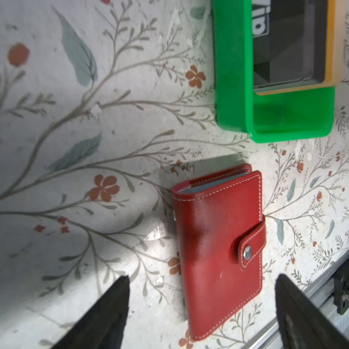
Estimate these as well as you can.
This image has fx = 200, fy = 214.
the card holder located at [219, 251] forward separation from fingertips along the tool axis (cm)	3.8
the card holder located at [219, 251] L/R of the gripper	right
